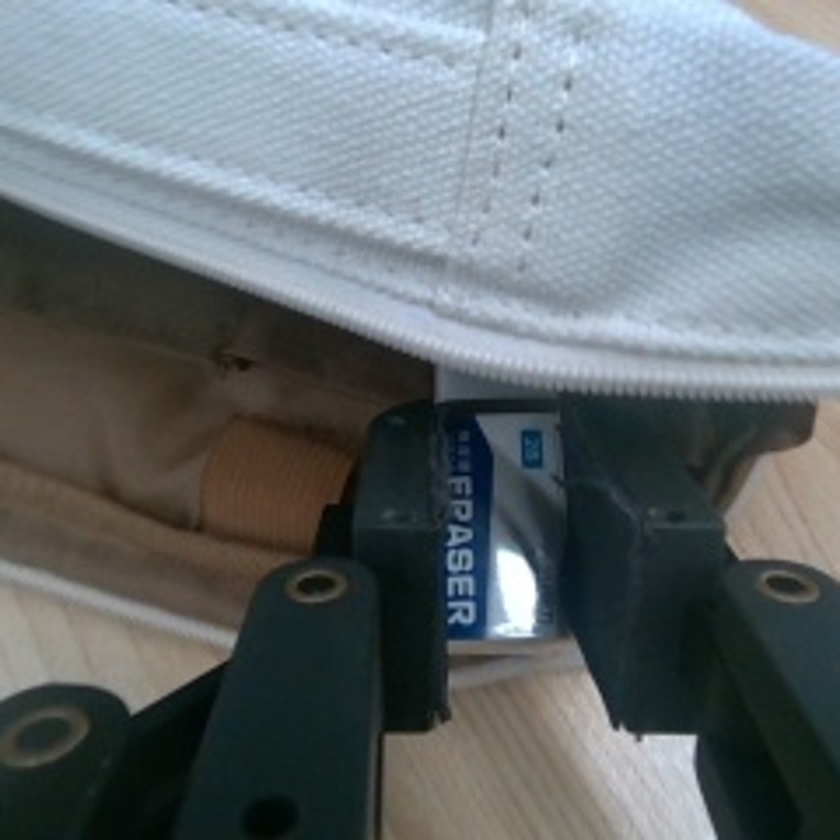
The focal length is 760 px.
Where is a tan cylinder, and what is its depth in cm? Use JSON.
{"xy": [264, 477], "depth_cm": 13.1}
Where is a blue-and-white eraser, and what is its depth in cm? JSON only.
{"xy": [502, 540], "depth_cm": 9.4}
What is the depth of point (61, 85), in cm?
8.3
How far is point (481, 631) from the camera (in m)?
0.092
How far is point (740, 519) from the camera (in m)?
0.139
